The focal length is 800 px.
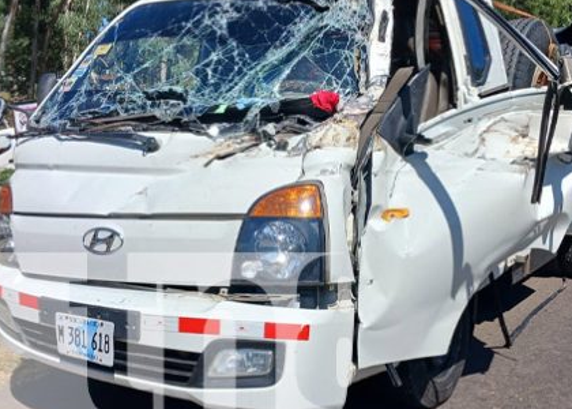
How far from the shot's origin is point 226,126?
3.52m

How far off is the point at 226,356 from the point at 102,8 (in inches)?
1113

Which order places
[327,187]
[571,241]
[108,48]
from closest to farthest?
[327,187] < [108,48] < [571,241]

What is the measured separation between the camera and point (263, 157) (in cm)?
322

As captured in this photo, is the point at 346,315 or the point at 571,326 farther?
the point at 571,326

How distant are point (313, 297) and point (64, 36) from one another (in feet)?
109

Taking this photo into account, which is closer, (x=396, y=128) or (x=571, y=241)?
(x=396, y=128)

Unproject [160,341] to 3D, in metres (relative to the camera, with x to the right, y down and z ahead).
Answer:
(-0.49, 0.53, 3.13)

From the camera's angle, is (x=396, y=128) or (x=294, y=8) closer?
(x=396, y=128)

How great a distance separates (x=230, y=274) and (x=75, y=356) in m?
0.83

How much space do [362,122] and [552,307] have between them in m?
3.08

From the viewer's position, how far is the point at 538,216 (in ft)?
14.3

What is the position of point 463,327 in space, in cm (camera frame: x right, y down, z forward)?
(91, 63, 402)

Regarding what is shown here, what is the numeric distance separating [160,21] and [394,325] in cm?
232

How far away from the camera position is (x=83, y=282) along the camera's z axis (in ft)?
11.3

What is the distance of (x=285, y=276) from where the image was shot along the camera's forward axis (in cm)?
301

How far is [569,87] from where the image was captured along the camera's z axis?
14.1 feet

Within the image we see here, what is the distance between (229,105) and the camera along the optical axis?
12.3 feet

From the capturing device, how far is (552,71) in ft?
14.6

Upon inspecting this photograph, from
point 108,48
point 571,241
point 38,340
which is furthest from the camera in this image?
point 571,241

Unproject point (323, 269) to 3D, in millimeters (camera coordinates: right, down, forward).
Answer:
(143, 245, 3021)

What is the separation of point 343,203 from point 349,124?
1.25 ft

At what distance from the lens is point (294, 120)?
11.2 ft
